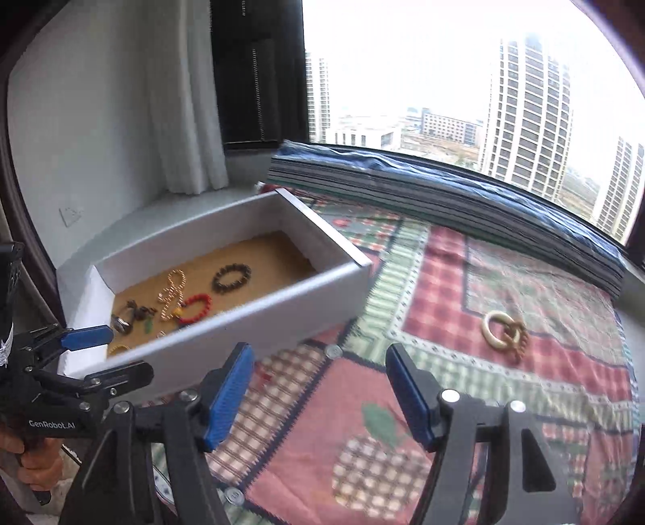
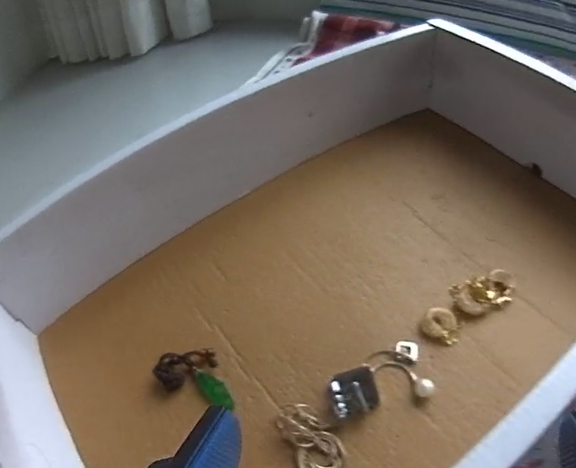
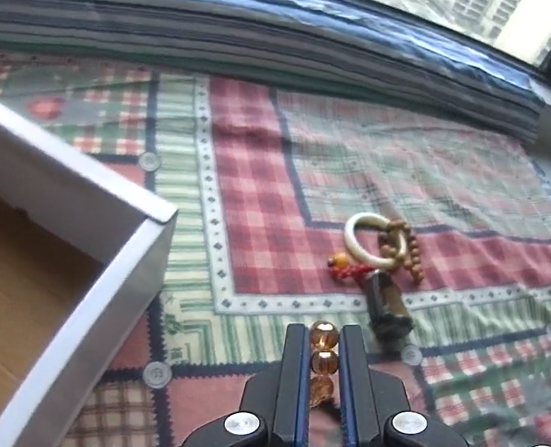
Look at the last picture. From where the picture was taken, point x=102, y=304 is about 254 mm away.
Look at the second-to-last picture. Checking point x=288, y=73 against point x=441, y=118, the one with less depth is point x=288, y=73.
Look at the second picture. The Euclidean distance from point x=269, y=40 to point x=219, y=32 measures 120 mm.
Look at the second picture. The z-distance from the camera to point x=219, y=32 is 766 mm.
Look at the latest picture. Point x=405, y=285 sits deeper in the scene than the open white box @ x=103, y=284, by 214 mm.
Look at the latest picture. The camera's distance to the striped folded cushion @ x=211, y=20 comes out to 568 mm.
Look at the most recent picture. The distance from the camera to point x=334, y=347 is 120 mm.
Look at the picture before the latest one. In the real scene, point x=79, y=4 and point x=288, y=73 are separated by 590 mm, point to point.
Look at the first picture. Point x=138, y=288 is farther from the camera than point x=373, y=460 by 229 mm.
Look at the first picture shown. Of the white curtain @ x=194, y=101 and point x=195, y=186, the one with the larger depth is point x=195, y=186.
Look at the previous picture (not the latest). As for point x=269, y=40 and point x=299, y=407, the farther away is point x=269, y=40.
